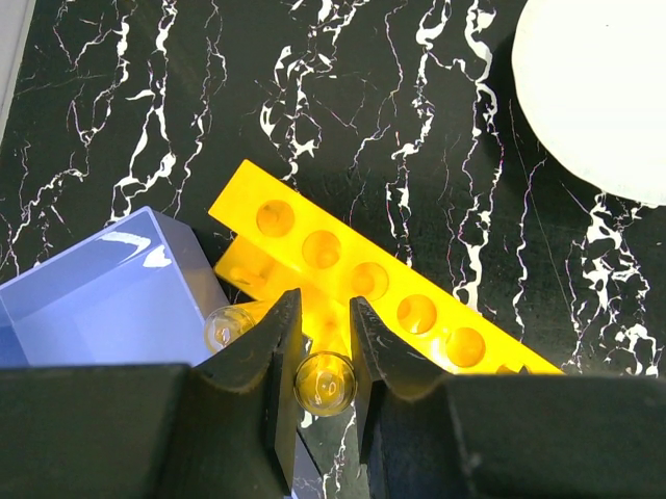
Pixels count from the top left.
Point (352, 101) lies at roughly 32.9 centimeters from the camera.
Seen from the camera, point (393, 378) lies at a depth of 7.5 centimeters.
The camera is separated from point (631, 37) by 31.5 centimeters.
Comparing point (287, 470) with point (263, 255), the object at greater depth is point (263, 255).
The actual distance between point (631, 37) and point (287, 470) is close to 39.7 centimeters.
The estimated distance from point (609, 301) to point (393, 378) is 31.0 centimeters.
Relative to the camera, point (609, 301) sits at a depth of 31.0 centimeters.
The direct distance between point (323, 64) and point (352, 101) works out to 4.0 centimeters.
